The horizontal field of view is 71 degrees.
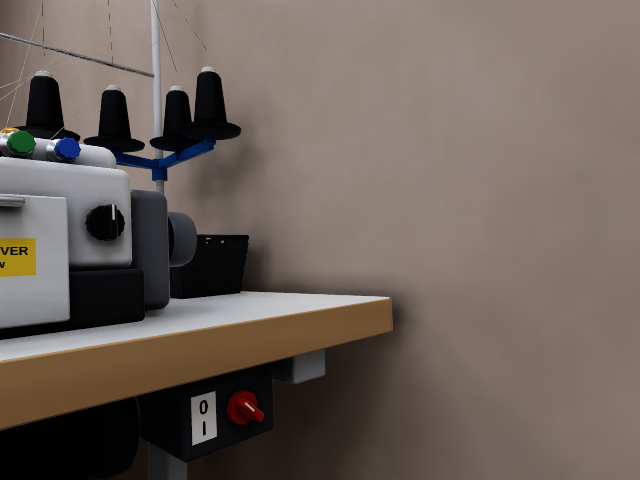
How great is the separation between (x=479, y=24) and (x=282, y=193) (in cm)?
38.5

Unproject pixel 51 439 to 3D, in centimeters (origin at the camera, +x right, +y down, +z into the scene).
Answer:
(-35.8, 26.6, 60.1)

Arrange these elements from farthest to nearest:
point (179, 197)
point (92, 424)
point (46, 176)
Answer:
point (179, 197), point (92, 424), point (46, 176)

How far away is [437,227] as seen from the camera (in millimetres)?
557

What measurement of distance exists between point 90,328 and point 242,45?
0.625 metres

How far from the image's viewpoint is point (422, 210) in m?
0.572

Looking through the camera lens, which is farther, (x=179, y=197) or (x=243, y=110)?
(x=179, y=197)

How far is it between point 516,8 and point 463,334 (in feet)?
1.211

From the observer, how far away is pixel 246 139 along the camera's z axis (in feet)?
2.727

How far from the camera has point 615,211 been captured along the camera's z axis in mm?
426

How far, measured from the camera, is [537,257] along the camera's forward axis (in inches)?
18.71

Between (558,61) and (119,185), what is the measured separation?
1.501 feet

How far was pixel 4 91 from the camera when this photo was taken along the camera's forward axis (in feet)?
7.235

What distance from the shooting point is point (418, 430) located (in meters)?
0.577

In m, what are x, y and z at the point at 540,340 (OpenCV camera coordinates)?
(0.232, 0.106, 0.473)

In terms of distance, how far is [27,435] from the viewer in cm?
58.6

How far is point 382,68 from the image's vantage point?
0.615 meters

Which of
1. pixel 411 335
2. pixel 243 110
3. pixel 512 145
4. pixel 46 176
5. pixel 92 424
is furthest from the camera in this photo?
pixel 243 110

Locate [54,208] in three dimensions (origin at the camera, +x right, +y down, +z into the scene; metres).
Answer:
(-0.223, -0.026, 0.377)

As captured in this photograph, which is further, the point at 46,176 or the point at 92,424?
the point at 92,424

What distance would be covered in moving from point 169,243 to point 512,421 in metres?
0.435

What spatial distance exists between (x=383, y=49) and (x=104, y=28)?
3.469 ft

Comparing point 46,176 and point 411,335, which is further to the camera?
point 411,335
